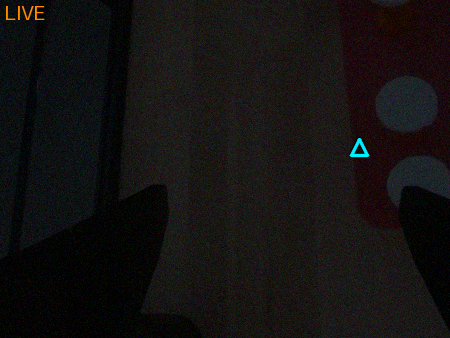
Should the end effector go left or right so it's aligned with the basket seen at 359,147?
right

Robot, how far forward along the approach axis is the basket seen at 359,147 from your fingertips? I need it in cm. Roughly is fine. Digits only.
23

